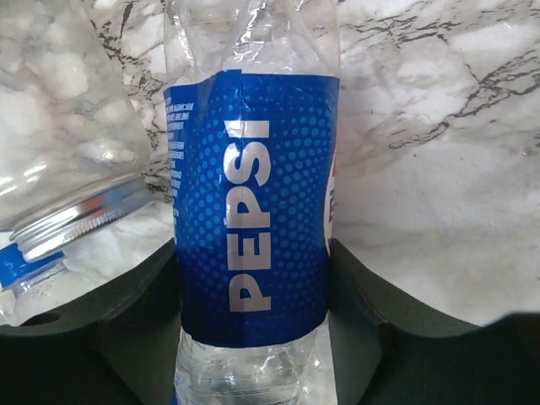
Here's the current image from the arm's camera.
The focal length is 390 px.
Prompt: Depth reading at point (264, 230)?
Response: 10.8 centimeters

Prompt: Depth reading at point (42, 187)?
Response: 21.6 centimeters

Prompt: Depth reading at point (46, 284)?
Response: 21.4 centimeters

Prompt: Depth reading at point (147, 305)?
Response: 9.7 centimeters

Prompt: Depth reading at point (508, 91)?
Response: 12.3 centimeters

